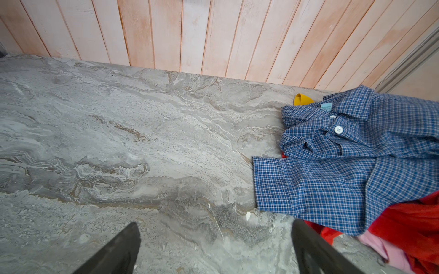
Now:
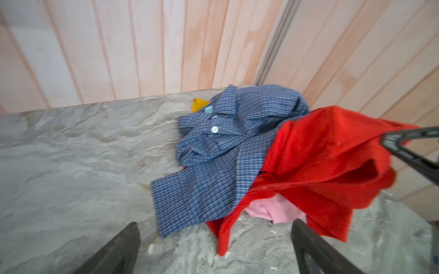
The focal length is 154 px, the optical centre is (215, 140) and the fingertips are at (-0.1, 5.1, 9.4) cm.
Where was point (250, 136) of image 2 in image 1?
[387, 153]
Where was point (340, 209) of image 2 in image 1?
out of view
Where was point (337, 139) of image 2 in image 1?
out of view
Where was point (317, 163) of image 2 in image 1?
out of view
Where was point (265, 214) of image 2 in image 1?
[379, 247]
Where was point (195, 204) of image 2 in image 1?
[299, 197]
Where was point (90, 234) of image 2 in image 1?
[203, 178]
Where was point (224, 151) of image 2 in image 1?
[343, 156]
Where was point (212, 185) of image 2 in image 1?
[325, 190]
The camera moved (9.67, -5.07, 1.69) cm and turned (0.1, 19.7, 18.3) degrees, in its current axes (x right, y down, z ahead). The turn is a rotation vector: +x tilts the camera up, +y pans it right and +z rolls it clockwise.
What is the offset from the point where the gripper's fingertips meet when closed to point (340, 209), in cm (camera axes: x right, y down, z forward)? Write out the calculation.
In image 1: out of view, so can't triangulate
Estimated depth ≈ 23.6 cm
Right of the camera ≈ 19.2 cm
Down from the camera ≈ 9.8 cm
From the fingertips = (right, down, depth) − fingertips = (19.2, 9.8, 23.6) − (-0.1, 5.1, 9.4) = (19.3, 4.7, 14.2) cm
If I closed now, would that point be between the fingertips? no
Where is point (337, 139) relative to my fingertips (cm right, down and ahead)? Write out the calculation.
In image 1: out of view, so can't triangulate
Estimated depth ≈ 18.8 cm
Right of the camera = (x − centre x) × depth ÷ focal length = (337 − 215) × 18.8 ÷ 154 = 14.9 cm
Down from the camera = (y − centre y) × depth ÷ focal length = (139 − 140) × 18.8 ÷ 154 = -0.1 cm
From the fingertips = (right, down, depth) − fingertips = (14.9, -0.1, 18.8) − (-0.1, 5.1, 9.4) = (15.0, -5.2, 9.4) cm
If I closed now, would that point be between the fingertips? no
